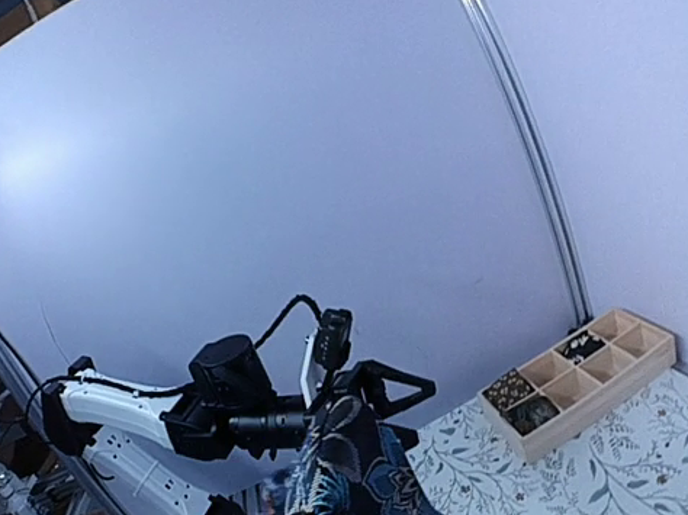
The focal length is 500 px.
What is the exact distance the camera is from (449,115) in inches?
32.38

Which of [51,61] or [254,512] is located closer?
[51,61]

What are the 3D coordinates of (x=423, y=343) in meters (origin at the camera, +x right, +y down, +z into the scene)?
(0.146, 0.157, 0.896)

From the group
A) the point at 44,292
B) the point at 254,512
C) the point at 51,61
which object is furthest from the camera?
the point at 254,512

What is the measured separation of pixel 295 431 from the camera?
46.0cm

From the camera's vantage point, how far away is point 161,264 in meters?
0.772

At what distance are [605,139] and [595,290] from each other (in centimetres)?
34.3

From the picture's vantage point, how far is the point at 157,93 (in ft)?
2.348

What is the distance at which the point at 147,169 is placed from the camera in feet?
2.415

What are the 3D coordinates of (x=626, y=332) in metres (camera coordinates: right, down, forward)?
(0.476, 0.122, 0.735)

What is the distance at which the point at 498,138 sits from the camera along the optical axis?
851 mm

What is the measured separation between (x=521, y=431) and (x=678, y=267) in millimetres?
341

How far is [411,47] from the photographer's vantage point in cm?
78.5

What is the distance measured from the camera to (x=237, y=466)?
876mm

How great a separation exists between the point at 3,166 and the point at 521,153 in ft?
3.001

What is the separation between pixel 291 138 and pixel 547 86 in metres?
0.433

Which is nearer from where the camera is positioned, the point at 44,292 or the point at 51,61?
the point at 51,61

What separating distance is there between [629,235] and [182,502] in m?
0.799

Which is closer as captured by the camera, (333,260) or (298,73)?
(298,73)

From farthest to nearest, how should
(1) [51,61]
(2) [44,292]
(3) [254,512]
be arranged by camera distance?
(3) [254,512] > (2) [44,292] > (1) [51,61]

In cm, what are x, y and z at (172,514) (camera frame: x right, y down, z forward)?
(-24.4, 36.9, 61.5)

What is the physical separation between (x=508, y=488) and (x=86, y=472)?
2.490 ft

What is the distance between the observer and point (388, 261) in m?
0.851
